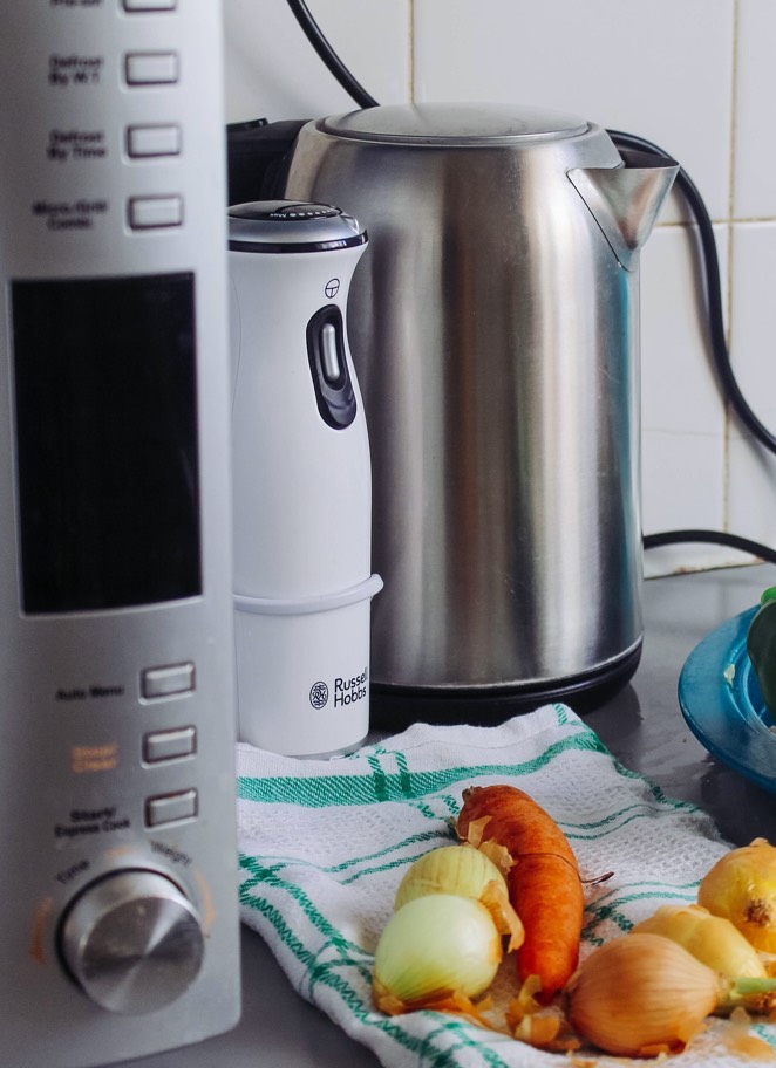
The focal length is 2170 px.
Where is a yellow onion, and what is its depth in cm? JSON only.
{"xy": [435, 953], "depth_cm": 67.6}
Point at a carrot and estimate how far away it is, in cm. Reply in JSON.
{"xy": [532, 880], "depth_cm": 73.0}
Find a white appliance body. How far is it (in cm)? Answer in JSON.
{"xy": [300, 483], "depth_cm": 81.9}
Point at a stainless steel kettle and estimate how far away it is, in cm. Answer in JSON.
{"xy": [497, 395], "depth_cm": 84.9}
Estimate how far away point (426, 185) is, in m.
0.839
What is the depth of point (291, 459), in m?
0.817
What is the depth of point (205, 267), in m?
0.585
